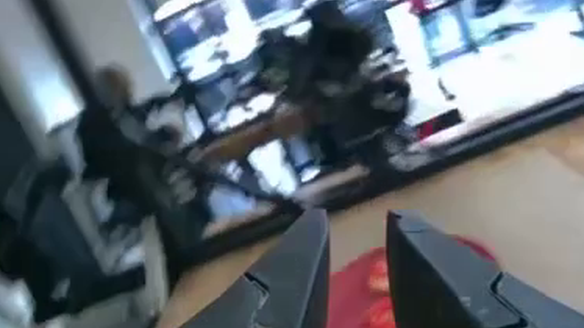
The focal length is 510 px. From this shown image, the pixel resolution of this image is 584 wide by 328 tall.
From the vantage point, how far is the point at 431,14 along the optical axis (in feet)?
13.82

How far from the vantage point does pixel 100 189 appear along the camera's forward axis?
2.772 feet

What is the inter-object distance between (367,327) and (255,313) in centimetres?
45.3

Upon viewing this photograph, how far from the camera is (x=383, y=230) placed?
2.189 ft

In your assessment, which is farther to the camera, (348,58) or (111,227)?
(111,227)

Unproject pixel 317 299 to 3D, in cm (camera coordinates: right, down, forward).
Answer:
(0.4, 2.0, 7.7)

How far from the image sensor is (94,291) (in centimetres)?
85.9

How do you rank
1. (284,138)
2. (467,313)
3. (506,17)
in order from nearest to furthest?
(467,313) < (284,138) < (506,17)

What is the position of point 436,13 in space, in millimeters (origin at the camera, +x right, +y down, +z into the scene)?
(1220, -1272, 4204)

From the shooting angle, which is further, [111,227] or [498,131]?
[111,227]

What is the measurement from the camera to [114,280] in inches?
33.49

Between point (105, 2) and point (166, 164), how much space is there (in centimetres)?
299.0

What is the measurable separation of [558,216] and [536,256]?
0.251 ft

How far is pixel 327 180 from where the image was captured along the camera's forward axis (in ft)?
2.86

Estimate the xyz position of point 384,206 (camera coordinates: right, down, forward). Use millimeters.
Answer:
(135, 62, 734)

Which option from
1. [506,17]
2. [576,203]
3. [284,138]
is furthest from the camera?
[506,17]

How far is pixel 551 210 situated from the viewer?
544 millimetres

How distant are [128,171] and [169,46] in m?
3.11

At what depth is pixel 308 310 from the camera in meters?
0.07

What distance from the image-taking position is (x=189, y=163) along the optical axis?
0.79 meters

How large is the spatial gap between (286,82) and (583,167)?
14.80 inches

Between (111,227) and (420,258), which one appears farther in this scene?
(111,227)
